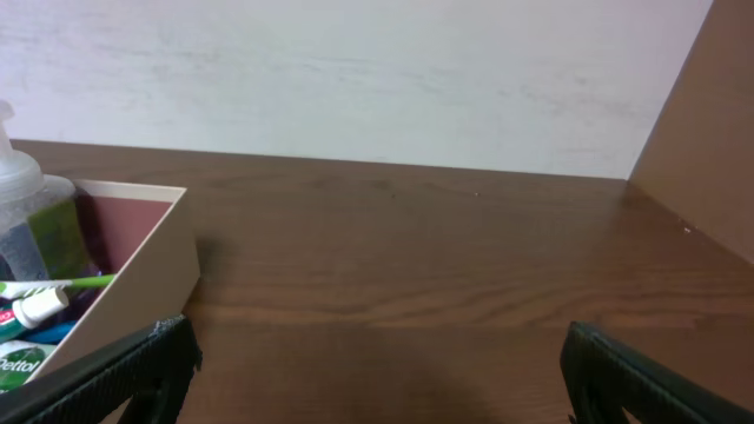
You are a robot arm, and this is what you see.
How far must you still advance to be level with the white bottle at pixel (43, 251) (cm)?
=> 14.9 centimetres.
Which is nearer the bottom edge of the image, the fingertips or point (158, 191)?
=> The fingertips.
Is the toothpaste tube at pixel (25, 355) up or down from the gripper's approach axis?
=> Down.
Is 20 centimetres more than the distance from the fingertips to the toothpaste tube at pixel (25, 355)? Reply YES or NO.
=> NO.
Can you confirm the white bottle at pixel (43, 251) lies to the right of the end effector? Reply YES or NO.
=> NO.
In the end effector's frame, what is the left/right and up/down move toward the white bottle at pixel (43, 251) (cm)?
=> 22.6 centimetres to the left / 6.1 centimetres down.
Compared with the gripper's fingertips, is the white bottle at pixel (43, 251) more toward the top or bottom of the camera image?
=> Top.
